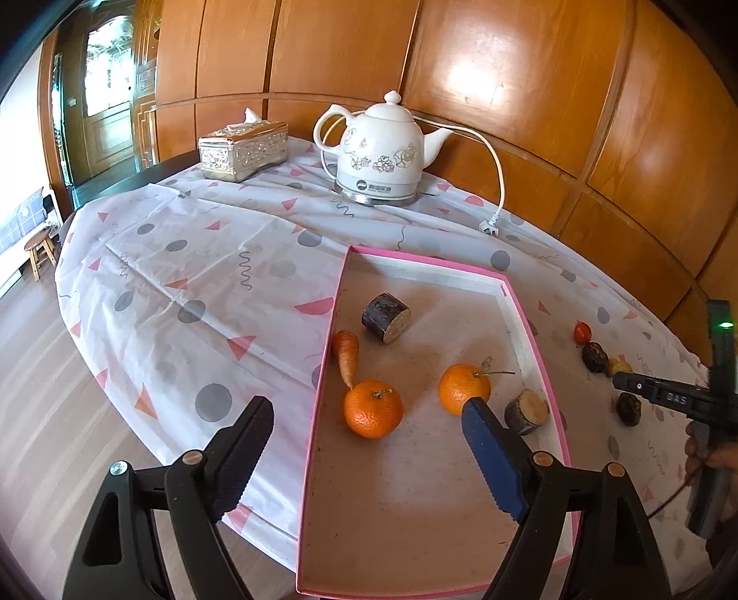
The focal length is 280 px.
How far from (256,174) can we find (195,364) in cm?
45.5

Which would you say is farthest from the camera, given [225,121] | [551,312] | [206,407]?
[225,121]

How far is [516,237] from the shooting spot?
469mm

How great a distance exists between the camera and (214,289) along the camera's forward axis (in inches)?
10.36

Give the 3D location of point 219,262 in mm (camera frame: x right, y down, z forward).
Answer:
(-172, -68, 294)

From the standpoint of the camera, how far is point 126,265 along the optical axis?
26.6 centimetres

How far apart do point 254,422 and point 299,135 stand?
0.737 meters

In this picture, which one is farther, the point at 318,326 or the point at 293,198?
the point at 293,198

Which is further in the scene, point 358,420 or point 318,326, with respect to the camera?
point 318,326

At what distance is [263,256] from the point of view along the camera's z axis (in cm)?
31.2

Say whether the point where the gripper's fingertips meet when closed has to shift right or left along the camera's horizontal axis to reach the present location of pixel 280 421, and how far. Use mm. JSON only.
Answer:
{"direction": "left", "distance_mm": 61}

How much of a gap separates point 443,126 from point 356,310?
441 mm

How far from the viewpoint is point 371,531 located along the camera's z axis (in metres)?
0.142

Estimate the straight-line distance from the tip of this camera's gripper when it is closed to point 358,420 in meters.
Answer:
0.045

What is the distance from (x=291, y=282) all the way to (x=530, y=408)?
10.09 inches

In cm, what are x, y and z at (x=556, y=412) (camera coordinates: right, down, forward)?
(15.7, 7.5, 18.8)

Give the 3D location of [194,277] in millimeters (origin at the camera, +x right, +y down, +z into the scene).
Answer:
(-191, -49, 271)

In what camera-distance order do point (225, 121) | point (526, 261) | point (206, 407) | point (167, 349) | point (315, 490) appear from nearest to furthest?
point (315, 490)
point (206, 407)
point (167, 349)
point (526, 261)
point (225, 121)

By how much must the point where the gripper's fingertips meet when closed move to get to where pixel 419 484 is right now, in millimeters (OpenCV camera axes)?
(36, 76, 38)

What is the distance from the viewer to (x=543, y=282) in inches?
14.49

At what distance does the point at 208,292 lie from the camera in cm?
25.8

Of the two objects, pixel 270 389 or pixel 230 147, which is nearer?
pixel 270 389

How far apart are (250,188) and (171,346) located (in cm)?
33.9

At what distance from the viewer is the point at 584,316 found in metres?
0.355

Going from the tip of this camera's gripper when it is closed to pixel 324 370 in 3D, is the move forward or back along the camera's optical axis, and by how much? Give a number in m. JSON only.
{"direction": "forward", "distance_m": 0.061}

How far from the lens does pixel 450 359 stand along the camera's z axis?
9.68 inches

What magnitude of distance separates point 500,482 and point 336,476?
0.124 m
